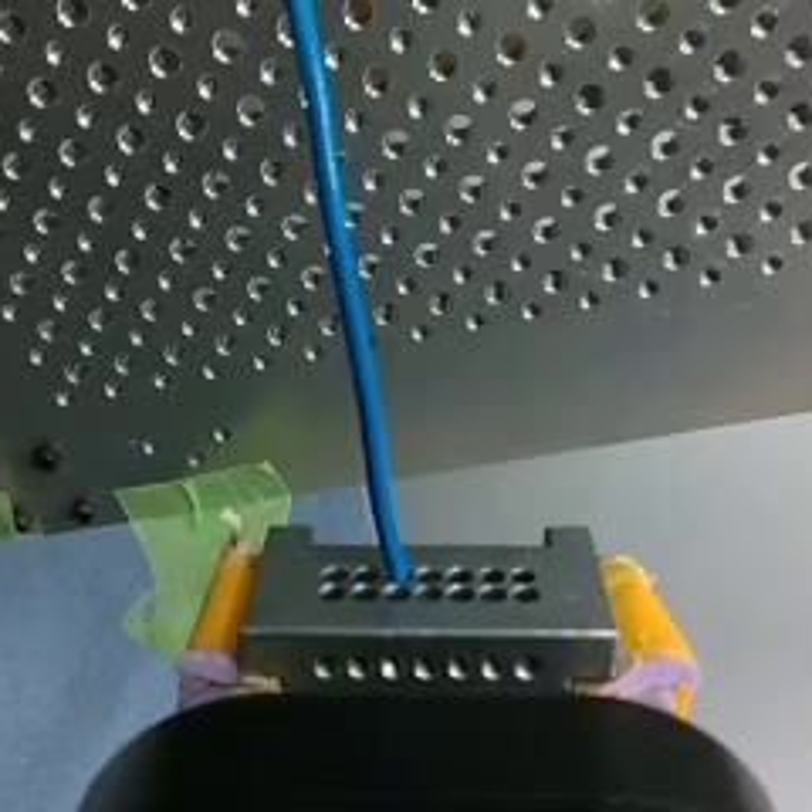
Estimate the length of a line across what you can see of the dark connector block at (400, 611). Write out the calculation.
Physical span ≈ 4.0 cm
Opposite edges: (244, 614), (610, 609)
Span in pixels = √((610 - 244)² + (614 - 609)²) = 366 px
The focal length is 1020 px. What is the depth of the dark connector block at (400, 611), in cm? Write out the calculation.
Distance = focal length · physical span / span in pixels = 1020 · 4.0 / 366 = 11.1 cm
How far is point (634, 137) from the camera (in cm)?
31.2
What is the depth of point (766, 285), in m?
0.344
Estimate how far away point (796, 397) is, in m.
0.373
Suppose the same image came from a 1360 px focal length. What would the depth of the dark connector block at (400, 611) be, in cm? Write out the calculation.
Distance = focal length · physical span / span in pixels = 1360 · 4.0 / 366 = 14.9 cm
